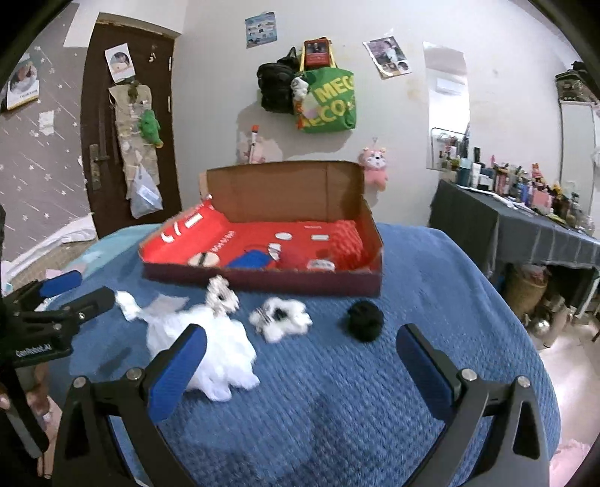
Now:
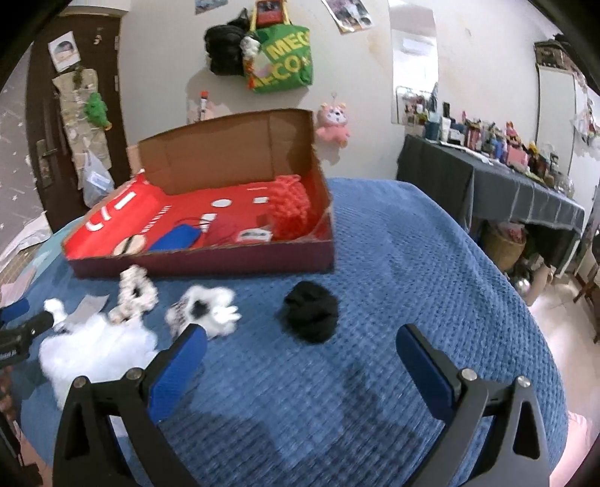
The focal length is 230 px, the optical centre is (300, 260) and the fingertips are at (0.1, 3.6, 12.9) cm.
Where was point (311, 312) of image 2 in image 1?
[366, 320]
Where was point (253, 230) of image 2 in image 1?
[320, 261]
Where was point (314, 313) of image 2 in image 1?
[368, 320]
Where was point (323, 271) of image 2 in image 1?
[371, 296]
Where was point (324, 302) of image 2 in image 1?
[375, 314]
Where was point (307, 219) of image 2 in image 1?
[360, 256]
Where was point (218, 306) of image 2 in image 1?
[297, 313]
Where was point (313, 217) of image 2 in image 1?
[365, 255]
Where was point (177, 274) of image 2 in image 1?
[254, 287]
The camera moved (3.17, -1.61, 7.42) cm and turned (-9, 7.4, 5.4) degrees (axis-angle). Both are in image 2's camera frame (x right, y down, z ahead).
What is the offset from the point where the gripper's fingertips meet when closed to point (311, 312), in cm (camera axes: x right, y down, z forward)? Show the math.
Same point in image 1: (366, 320)
Lens distortion: small
With the camera's turn undone = (366, 320) rotated by (9, -7.4, -5.4) degrees = (337, 277)
Disparity in y = 277 − 312 = -35 px
Pixels from centre = 277 − 260 = 17 px
Depth = (focal length × move down − pixels from centre × move ahead) ÷ disparity = (230 × (-1.61) − 17 × 7.42) ÷ (-35) = (-370.3 − 126.14) ÷ (-35) = -496.44 ÷ (-35) = 14.2 cm
Right of the camera = (x − centre x) × depth ÷ focal length = (311 − 300) × 14.2 ÷ 230 = 0.7 cm
Down from the camera = (y − centre y) × depth ÷ focal length = (312 − 260) × 14.2 ÷ 230 = 3.2 cm
From the fingertips = (right, down, depth) − fingertips = (0.7, 3.2, 14.2) − (0.1, 3.6, 12.9) = (0.6, -0.4, 1.3) cm
Between the fingers? maybe
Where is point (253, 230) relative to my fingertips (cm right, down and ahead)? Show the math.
Same point in image 1: (320, 261)
Lens distortion: small
With the camera's turn undone = (320, 261) rotated by (9, -7.4, -5.4) degrees = (289, 224)
Disparity in x = 289 − 253 = 36 px
Pixels from centre = 289 − 300 = -11 px
Depth = (focal length × move right − pixels from centre × move ahead) ÷ disparity = (230 × 3.17 − (-11) × 7.42) ÷ 36 = (729.1 − (-81.62)) ÷ 36 = 810.72 ÷ 36 = 22.5 cm
Right of the camera = (x − centre x) × depth ÷ focal length = (253 − 300) × 22.5 ÷ 230 = -4.6 cm
Down from the camera = (y − centre y) × depth ÷ focal length = (230 − 260) × 22.5 ÷ 230 = -2.9 cm
From the fingertips = (right, down, depth) − fingertips = (-4.6, -2.9, 22.5) − (0.1, 3.6, 12.9) = (-4.7, -6.5, 9.6) cm
Between the fingers? no
